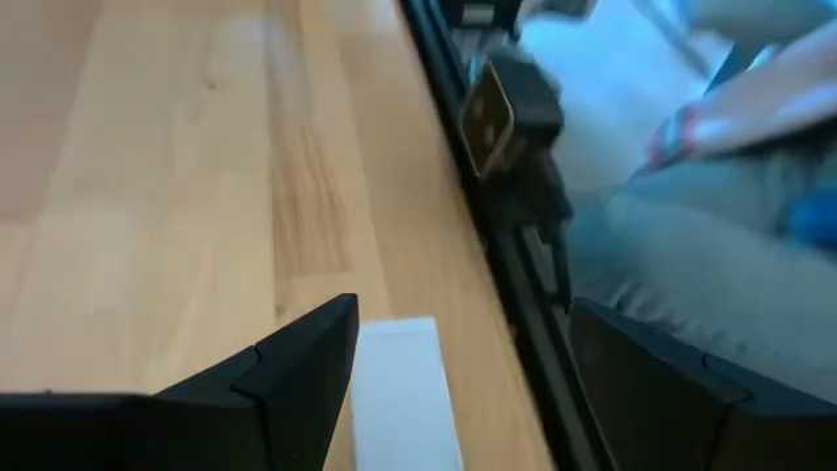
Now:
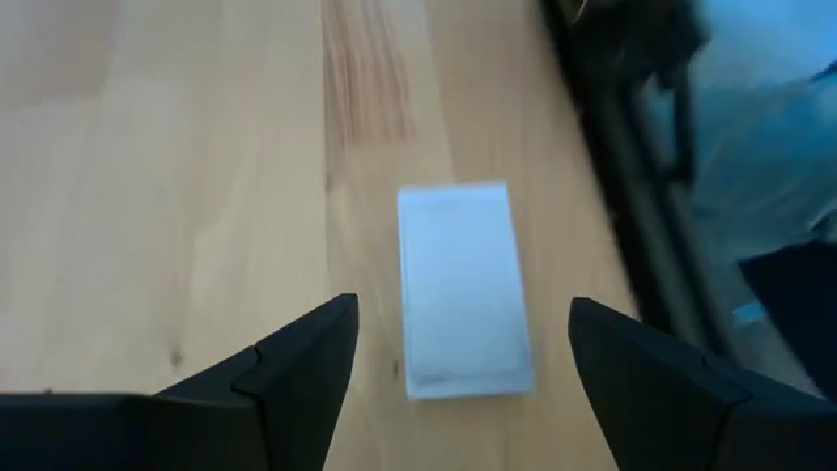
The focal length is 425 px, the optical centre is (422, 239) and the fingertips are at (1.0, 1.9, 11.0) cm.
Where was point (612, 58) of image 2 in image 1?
[507, 207]
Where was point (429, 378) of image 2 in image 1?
out of view
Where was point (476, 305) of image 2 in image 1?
[417, 432]
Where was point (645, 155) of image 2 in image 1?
[535, 282]
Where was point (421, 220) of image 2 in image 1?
[368, 356]
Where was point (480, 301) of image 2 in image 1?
[420, 428]
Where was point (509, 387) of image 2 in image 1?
out of view
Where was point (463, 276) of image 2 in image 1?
[405, 406]
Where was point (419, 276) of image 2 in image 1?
[368, 407]
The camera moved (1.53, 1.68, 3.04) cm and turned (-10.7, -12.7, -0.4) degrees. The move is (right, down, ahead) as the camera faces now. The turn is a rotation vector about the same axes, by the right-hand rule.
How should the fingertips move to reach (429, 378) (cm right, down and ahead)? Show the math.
Same point in image 1: out of view, so can't triangulate
Depth by eye ≈ 11.1 cm
Right of the camera = (x - centre x) * depth / focal length = (429 - 422) * 11.1 / 425 = 0.2 cm
Down from the camera = (y - centre y) * depth / focal length = (378 - 239) * 11.1 / 425 = 3.6 cm
Offset = (right, down, depth) - fingertips = (0.2, 3.6, 11.1) - (1.0, 1.9, 11.0) = (-0.8, 1.7, 0.1) cm
Between the fingers? maybe
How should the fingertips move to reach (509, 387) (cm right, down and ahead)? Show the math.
Same point in image 1: out of view, so can't triangulate
Depth by eye ≈ 10.8 cm
Right of the camera = (x - centre x) * depth / focal length = (509 - 422) * 10.8 / 425 = 2.2 cm
Down from the camera = (y - centre y) * depth / focal length = (387 - 239) * 10.8 / 425 = 3.8 cm
Offset = (right, down, depth) - fingertips = (2.2, 3.8, 10.8) - (1.0, 1.9, 11.0) = (1.2, 1.9, -0.2) cm
Between the fingers? maybe
